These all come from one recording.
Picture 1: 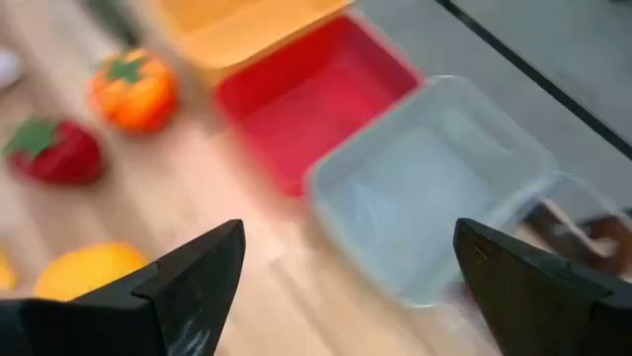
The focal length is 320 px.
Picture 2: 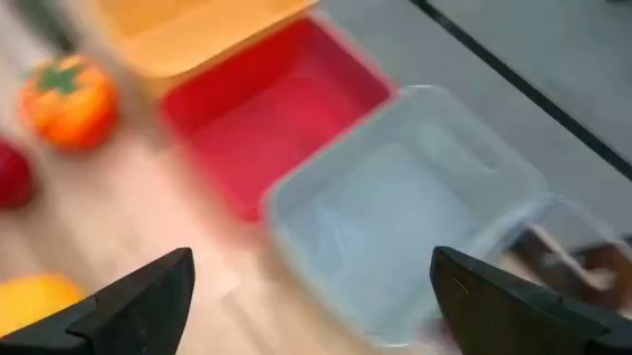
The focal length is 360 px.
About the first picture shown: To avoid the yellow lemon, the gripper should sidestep right.
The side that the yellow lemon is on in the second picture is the left.
